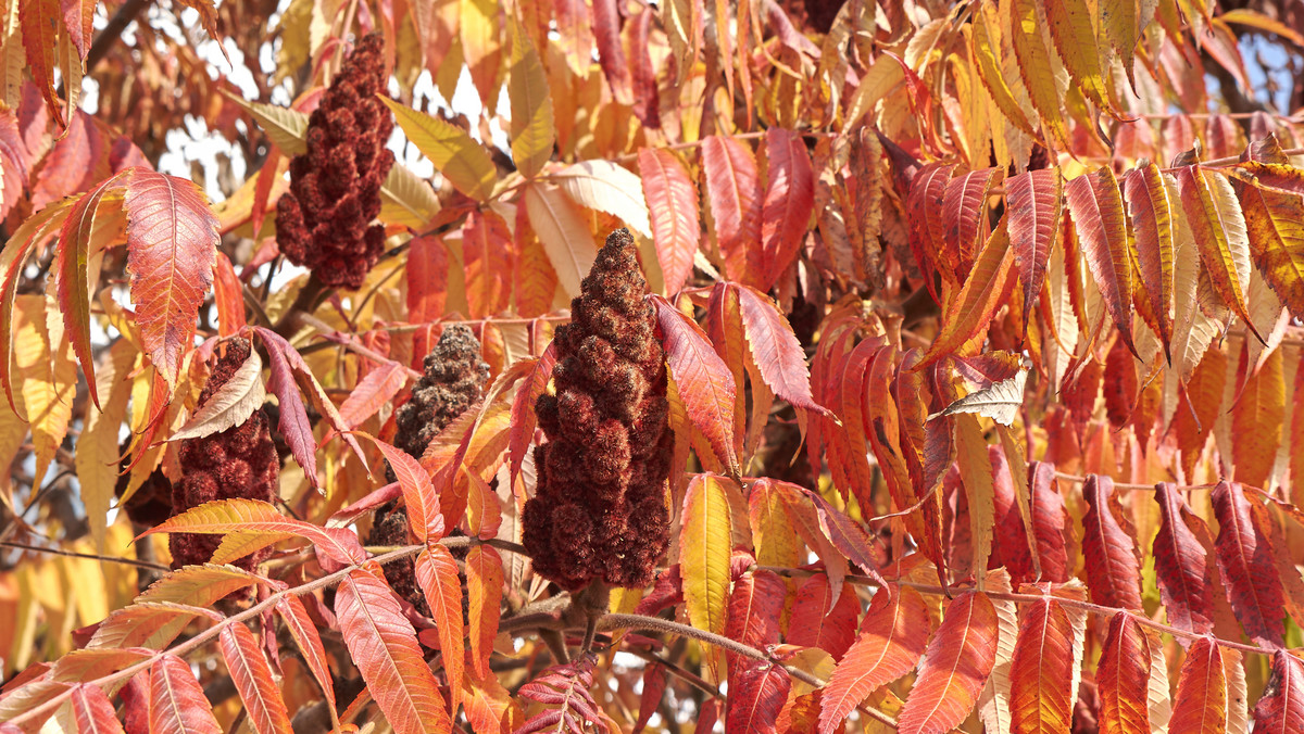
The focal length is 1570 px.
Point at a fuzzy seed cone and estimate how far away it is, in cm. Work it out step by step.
Pixel: (604, 435)
Edges: (586, 584), (619, 229)
Size in pixels = sqrt((619 - 586)^2 + (584 - 229)^2) = 357 px
Actual size: about 16.1 cm
Depth = focal length * actual size / size in pixels = 1570 * 16.1 / 357 = 70.8 cm
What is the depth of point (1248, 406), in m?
0.916
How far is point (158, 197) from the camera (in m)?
0.710
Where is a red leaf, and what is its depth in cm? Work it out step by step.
Pixel: (168, 262)
Edges: (163, 174), (171, 382)
Size in pixels = sqrt((171 - 163)^2 + (382 - 174)^2) = 208 px
Actual size: about 9.1 cm
Depth = focal length * actual size / size in pixels = 1570 * 9.1 / 208 = 68.7 cm
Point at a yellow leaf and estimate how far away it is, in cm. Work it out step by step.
Pixel: (103, 441)
Edges: (96, 551), (118, 339)
Size in pixels = sqrt((118 - 96)^2 + (551 - 339)^2) = 213 px
Actual size: about 11.9 cm
Depth = focal length * actual size / size in pixels = 1570 * 11.9 / 213 = 87.7 cm
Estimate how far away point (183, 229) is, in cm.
70.0
